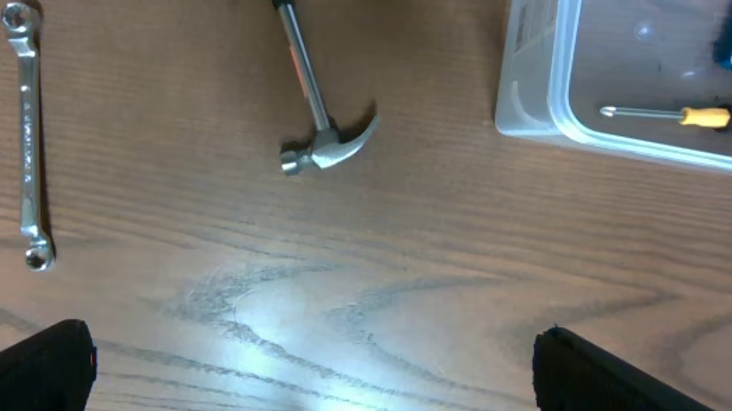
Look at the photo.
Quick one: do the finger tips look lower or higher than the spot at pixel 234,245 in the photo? lower
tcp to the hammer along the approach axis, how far 186 mm
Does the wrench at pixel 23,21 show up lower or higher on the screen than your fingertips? higher
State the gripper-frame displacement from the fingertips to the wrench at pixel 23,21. left: 183 mm, up: 43 mm, forward: 227 mm
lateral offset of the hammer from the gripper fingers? right: 9 mm
